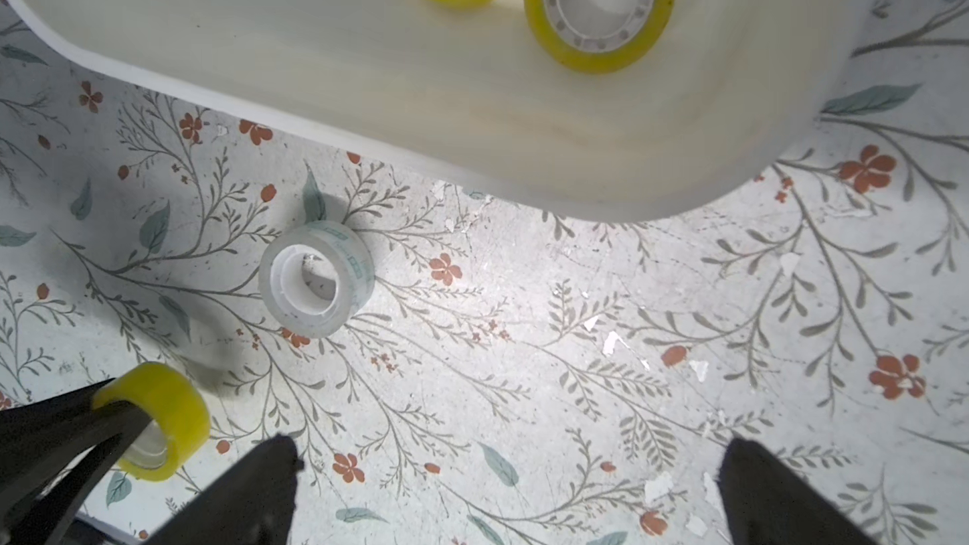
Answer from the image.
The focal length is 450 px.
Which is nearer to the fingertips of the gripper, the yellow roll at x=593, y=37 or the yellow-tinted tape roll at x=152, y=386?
the yellow roll
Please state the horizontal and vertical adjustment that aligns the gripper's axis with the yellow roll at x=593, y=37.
1.0 inches right / 2.7 inches up
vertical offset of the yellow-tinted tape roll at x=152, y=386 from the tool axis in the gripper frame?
2.9 inches down
